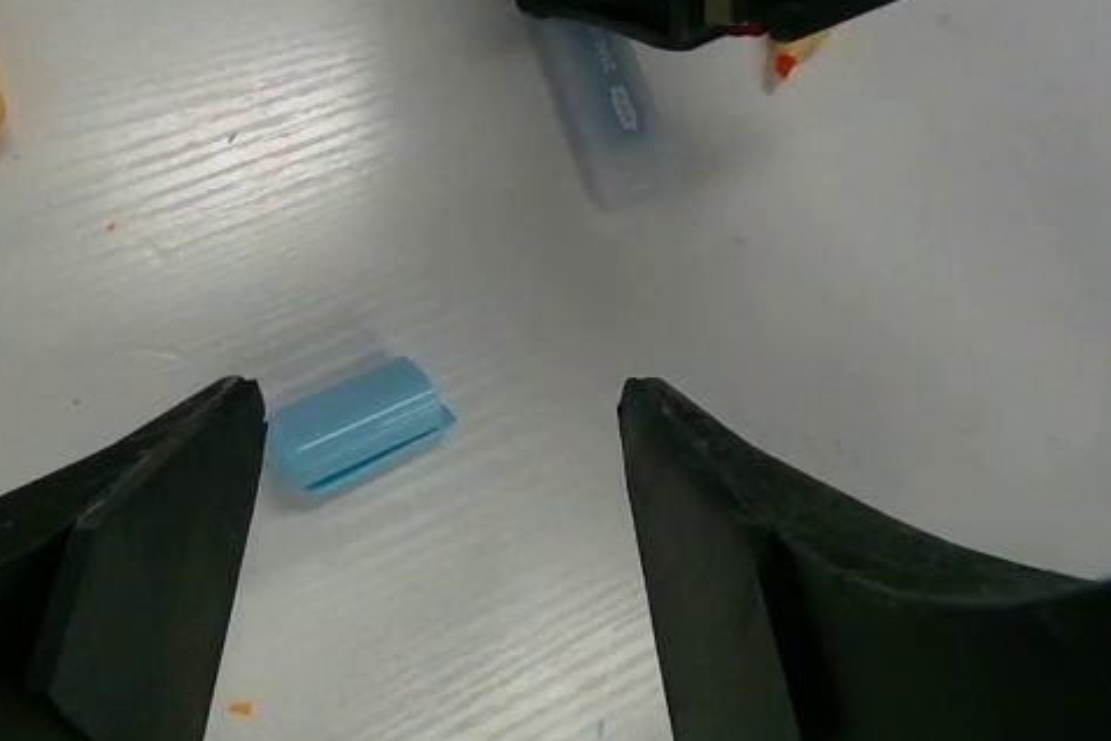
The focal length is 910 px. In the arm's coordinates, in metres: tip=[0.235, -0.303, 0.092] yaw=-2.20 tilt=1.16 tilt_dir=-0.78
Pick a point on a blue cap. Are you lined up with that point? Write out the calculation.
Blue cap: at (341, 434)
Going straight down, the gripper lands at: (361, 432)
Gap right in the picture ~ -0.004 m
Gap up in the picture ~ -0.001 m
Picture right, in the arm's axes = (cos(yaw), sin(yaw)) = (cos(-2.20), sin(-2.20)) = (-0.589, -0.808)
Picture up, in the arm's axes = (-sin(yaw), cos(yaw)) = (0.808, -0.589)
Move = gap right * picture right + gap up * picture up = -0.004 * (-0.589, -0.808) + (-0.001) * (0.808, -0.589) = (0.002, 0.004) m
Target = tip + move = (0.235, -0.303) + (0.002, 0.004) = (0.237, -0.299) m
Distance to move = sqrt(0.002**2 + 0.004**2) = 0.004 m
Lined up (within 0.02 m)? 0.004 < 0.02, so yes
